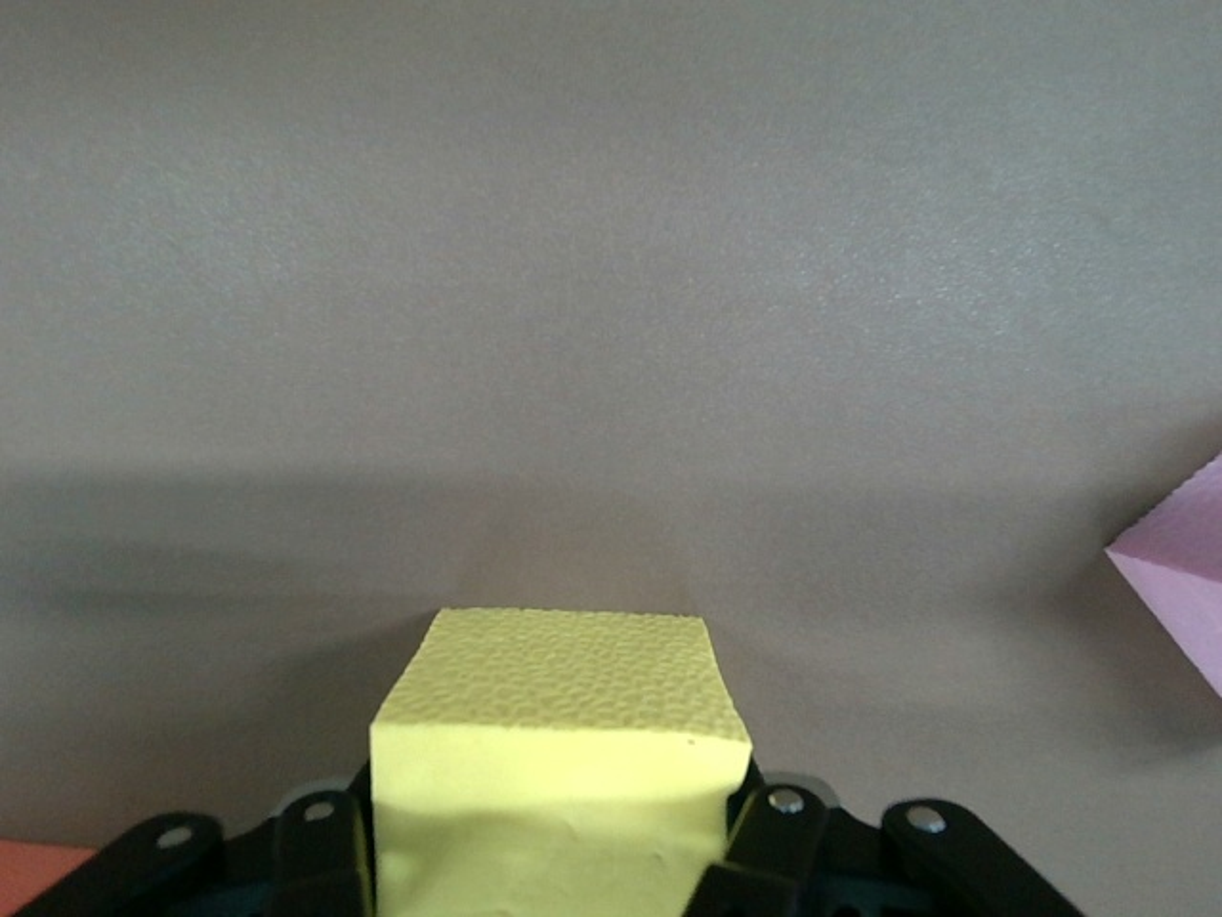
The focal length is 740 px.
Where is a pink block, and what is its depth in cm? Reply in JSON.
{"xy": [1169, 554], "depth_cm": 15.8}
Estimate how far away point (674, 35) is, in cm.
15.9
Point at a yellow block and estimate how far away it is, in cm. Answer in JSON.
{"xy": [562, 753], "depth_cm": 10.9}
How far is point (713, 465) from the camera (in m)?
0.17
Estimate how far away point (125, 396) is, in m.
0.16
